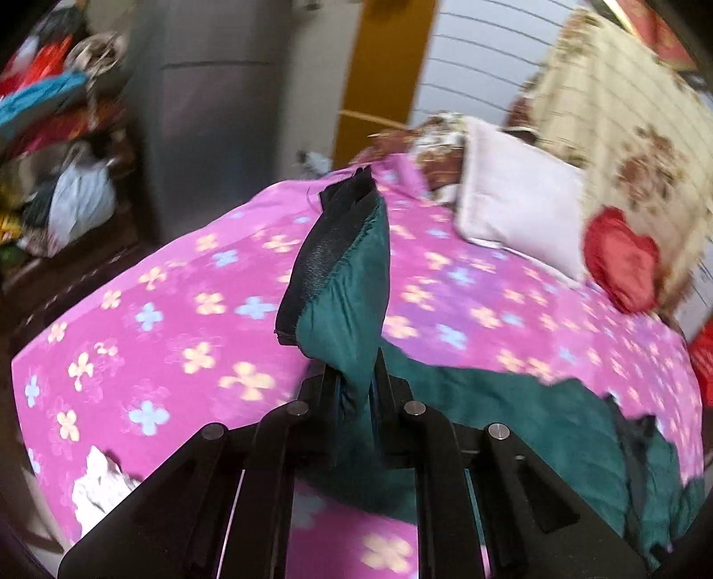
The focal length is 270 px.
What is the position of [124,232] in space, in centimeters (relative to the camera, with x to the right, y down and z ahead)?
(-76.5, -19.8, 66.8)

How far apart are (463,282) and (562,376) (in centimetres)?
22.9

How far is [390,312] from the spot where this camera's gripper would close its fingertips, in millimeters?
225

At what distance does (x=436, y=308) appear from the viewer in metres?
0.37

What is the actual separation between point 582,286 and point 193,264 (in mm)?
909

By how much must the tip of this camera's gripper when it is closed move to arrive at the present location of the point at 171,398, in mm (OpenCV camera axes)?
(-173, 67, 76)

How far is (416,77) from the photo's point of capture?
0.82 metres

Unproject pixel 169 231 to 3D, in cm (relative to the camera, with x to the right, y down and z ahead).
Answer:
(-75.6, -24.6, 93.0)

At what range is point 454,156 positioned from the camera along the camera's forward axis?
689 mm

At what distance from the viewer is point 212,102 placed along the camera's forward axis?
0.72 meters

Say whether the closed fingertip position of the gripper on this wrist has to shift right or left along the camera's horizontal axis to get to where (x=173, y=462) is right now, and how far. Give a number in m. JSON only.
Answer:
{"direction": "left", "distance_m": 0.045}

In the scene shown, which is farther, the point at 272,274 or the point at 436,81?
the point at 436,81

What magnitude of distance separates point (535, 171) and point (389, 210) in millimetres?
438

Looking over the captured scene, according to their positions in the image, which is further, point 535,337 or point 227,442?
point 535,337

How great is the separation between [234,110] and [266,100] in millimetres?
187

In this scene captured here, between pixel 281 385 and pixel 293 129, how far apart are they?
1.43 m

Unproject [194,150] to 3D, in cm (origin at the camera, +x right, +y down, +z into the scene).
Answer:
(-60.1, -53.5, 81.7)

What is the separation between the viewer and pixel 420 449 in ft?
0.20

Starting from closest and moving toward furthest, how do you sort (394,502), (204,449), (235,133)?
(204,449) < (394,502) < (235,133)

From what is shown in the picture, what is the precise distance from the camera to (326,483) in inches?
7.10

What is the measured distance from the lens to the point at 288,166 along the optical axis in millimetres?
1426

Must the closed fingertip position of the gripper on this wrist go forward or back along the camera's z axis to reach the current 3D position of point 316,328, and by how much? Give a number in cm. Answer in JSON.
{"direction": "back", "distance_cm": 3.6}

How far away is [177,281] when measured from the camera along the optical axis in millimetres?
316

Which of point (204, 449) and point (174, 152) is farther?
point (174, 152)

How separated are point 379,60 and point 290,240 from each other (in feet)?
3.27

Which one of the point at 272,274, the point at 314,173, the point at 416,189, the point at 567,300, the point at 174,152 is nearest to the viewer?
the point at 272,274

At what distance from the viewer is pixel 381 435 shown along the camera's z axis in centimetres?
6.8
